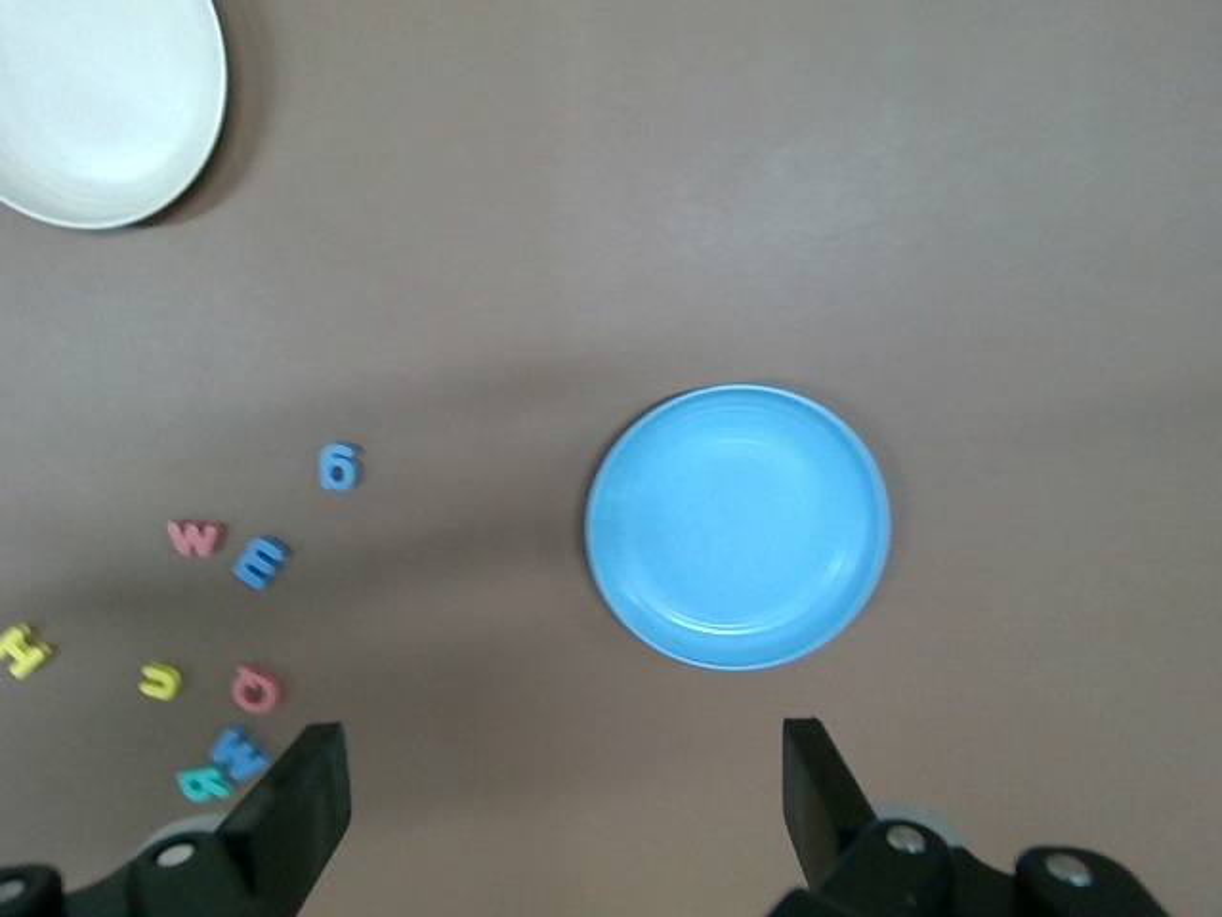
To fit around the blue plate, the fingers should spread 199 mm.
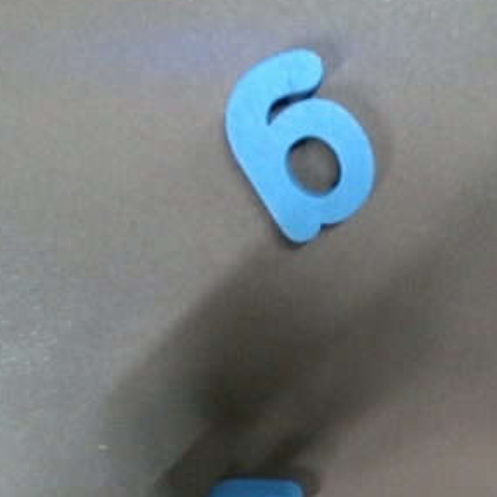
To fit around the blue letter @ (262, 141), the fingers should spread 22 mm.
